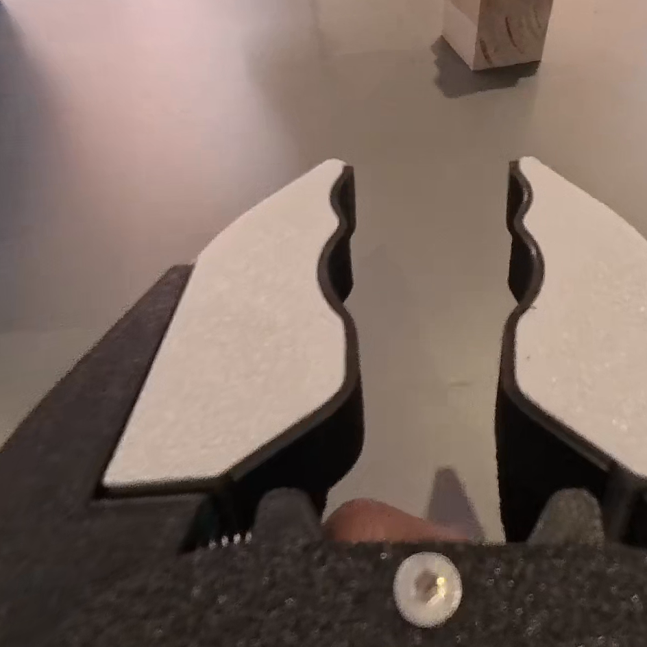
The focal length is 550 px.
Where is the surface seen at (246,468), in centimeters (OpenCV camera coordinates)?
(-0.8, 1.5, 7.1)

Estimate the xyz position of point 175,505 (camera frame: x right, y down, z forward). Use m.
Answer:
(-0.015, 0.018, 0.069)

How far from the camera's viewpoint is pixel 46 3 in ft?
1.28

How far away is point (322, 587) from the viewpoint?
5.6 centimetres

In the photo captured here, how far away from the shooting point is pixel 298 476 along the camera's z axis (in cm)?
7.6

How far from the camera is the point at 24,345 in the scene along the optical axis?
0.23 metres

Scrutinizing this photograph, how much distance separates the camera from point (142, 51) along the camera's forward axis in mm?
347

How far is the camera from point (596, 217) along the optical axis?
0.308 feet

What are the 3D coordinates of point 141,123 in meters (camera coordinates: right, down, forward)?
(-0.094, -0.109, 0.302)

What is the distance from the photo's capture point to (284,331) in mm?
85

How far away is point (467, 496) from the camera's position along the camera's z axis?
17.9cm

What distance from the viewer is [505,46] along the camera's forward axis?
0.30m
